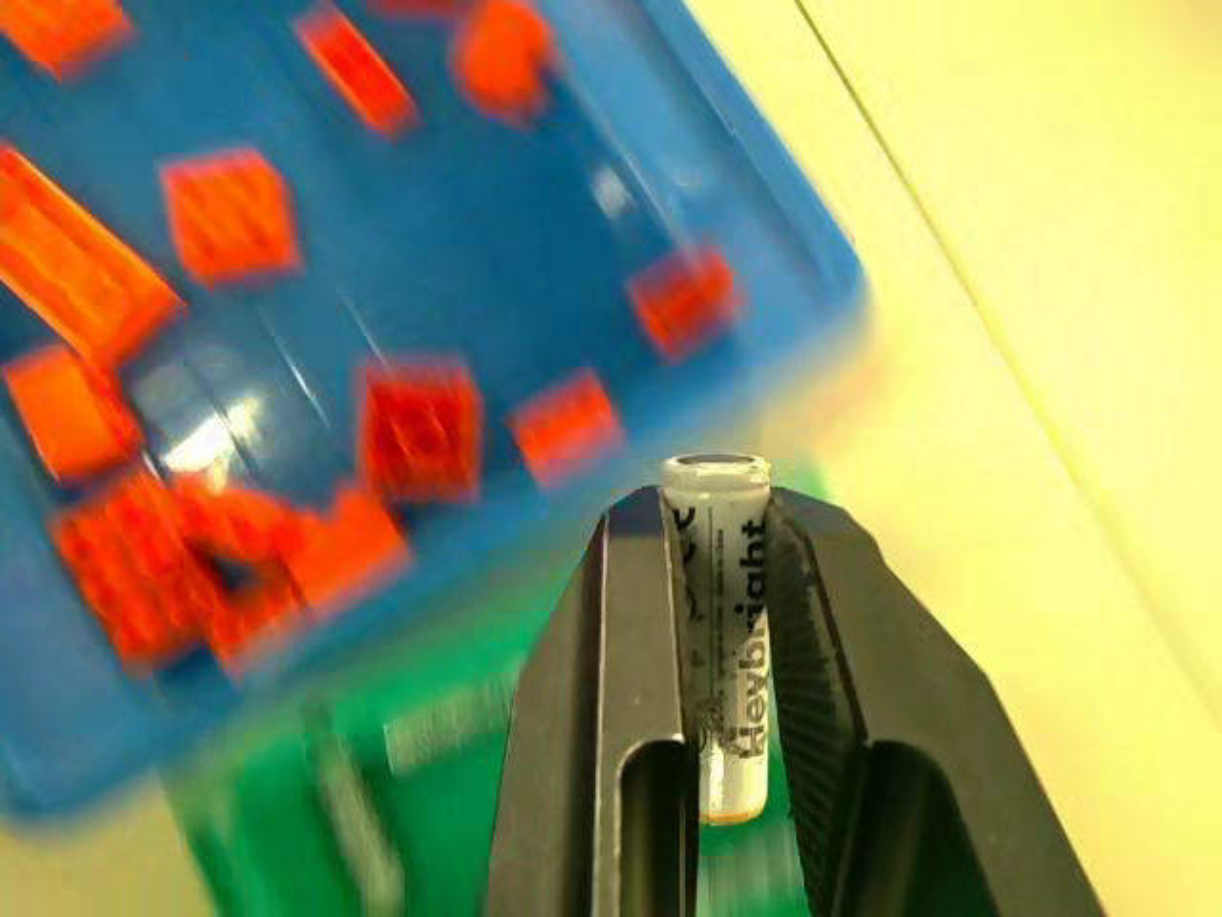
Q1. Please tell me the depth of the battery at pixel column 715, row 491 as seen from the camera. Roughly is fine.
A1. Its depth is about 10 centimeters.

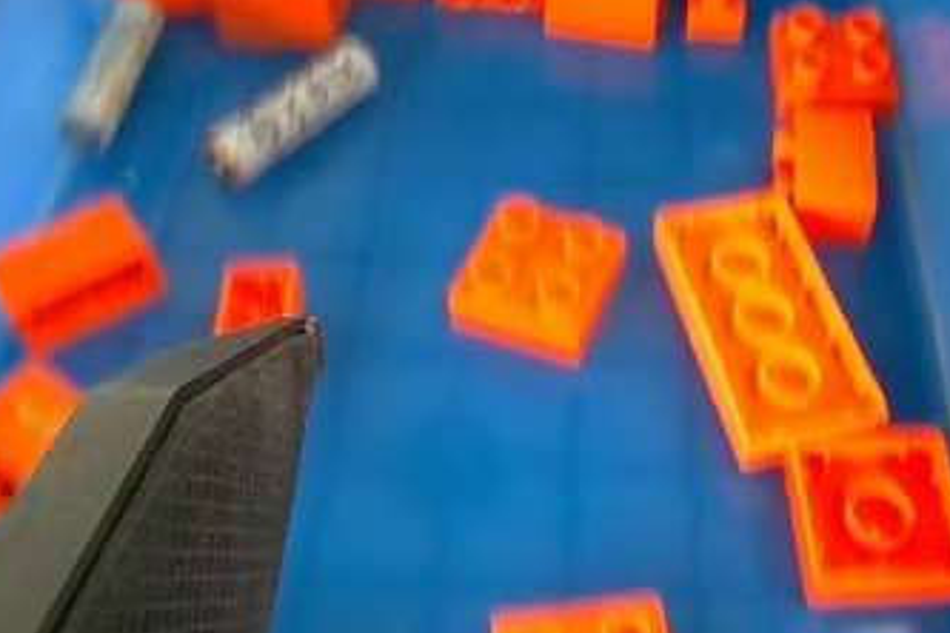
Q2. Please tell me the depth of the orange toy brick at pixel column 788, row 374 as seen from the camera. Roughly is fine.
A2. Its depth is about 22 centimeters.

